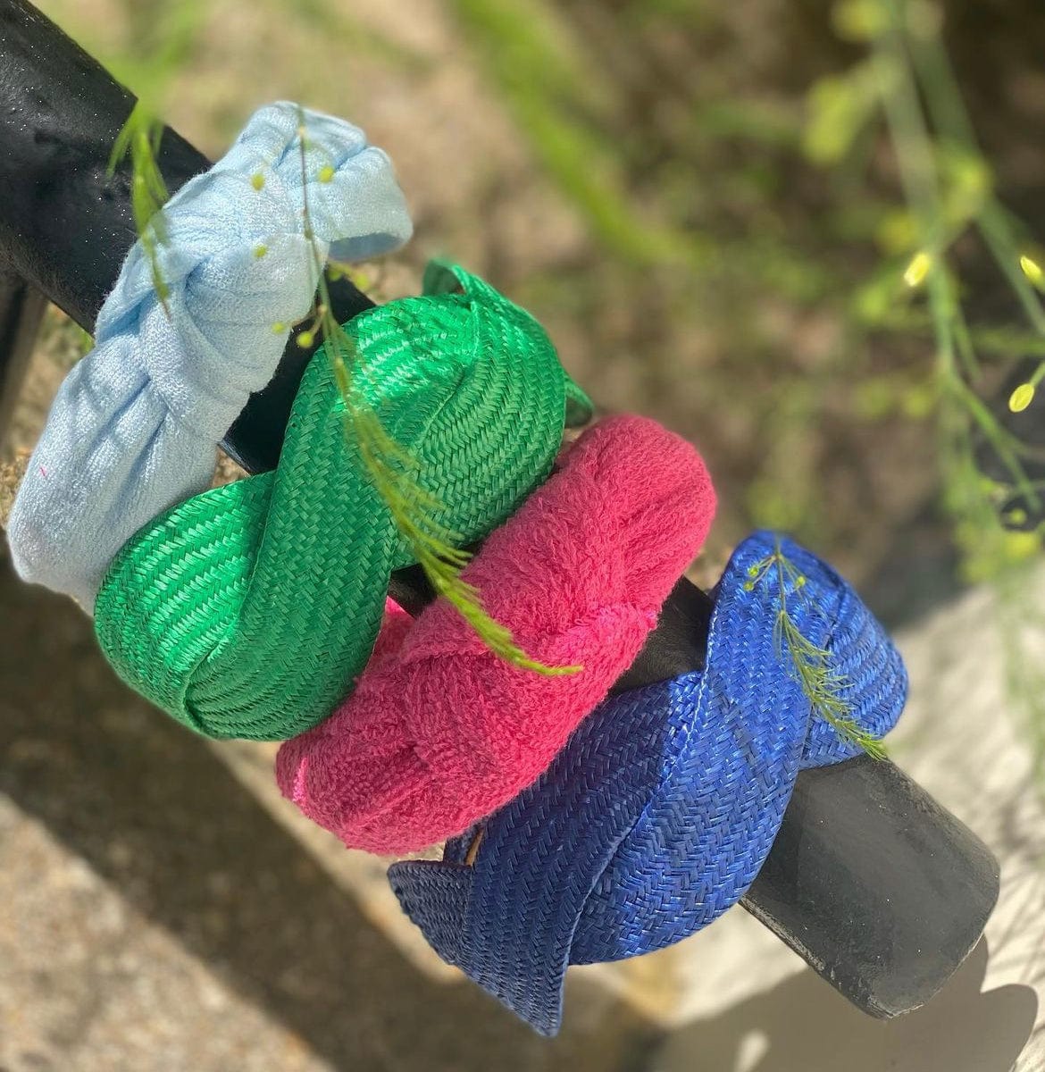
Relative to the camera, the knotted headband at <655, 794> sits at a depth of 0.45 meters.
The depth at the spot at pixel <74, 275> is 0.45 meters.
The distance from the camera to the spot at pixel <525, 362> is 0.45 meters.
In the real scene, the knotted headband at <655, 794> and the spot at pixel <248, 322> are separated by 0.16 meters, point to point.
The estimated distance from the spot at pixel <74, 275> to the spot at pixel <716, 711> is 0.21 meters.
The image puts the spot at pixel <716, 711> at a depth of 0.46 meters.
The distance between the lens and the spot at pixel <248, 322> is 0.43 meters.
